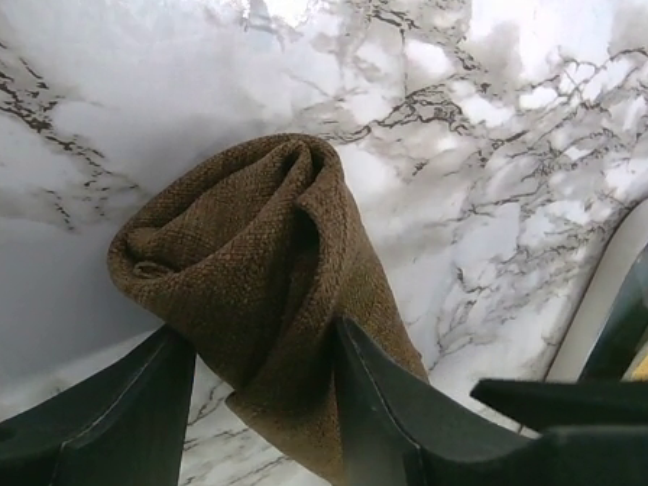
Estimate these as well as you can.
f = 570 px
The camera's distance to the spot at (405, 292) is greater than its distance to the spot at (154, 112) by 9.2 cm.
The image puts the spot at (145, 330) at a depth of 14.9 cm.
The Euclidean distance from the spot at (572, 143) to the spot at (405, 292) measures 10.3 cm.
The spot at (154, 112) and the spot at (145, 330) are 5.9 cm apart.
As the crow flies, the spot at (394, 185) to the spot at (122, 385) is 11.9 cm.
